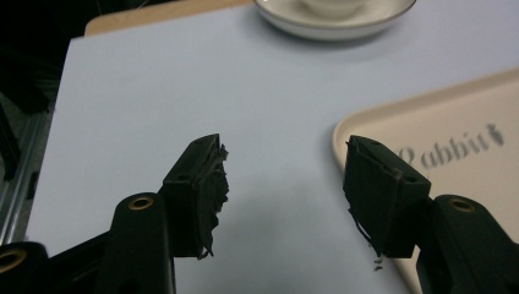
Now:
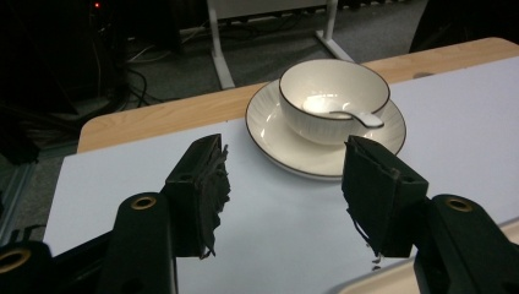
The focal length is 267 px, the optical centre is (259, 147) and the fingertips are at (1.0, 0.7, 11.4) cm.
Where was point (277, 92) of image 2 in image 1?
out of view
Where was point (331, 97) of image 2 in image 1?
out of view
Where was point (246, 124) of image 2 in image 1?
[255, 2]
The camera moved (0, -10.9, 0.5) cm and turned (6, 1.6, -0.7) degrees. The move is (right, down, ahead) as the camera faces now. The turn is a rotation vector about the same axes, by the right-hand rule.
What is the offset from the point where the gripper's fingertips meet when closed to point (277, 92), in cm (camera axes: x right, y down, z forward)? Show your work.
Same point in image 1: out of view, so can't triangulate
Estimated depth ≈ 34.8 cm
Right of the camera = (x - centre x) · depth / focal length = (277 - 259) · 34.8 / 267 = 2.3 cm
Down from the camera = (y - centre y) · depth / focal length = (92 - 147) · 34.8 / 267 = -7.2 cm
From the fingertips = (right, down, depth) - fingertips = (2.3, -7.2, 34.8) - (1.0, 0.7, 11.4) = (1.3, -7.9, 23.4) cm
Would closing now pinch that exact spot? no
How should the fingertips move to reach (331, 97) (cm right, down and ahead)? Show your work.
Same point in image 1: out of view, so can't triangulate
Estimated depth ≈ 32.6 cm
Right of the camera = (x - centre x) · depth / focal length = (331 - 259) · 32.6 / 267 = 8.8 cm
Down from the camera = (y - centre y) · depth / focal length = (97 - 147) · 32.6 / 267 = -6.1 cm
From the fingertips = (right, down, depth) - fingertips = (8.8, -6.1, 32.6) - (1.0, 0.7, 11.4) = (7.8, -6.8, 21.2) cm
Would closing now pinch that exact spot? no
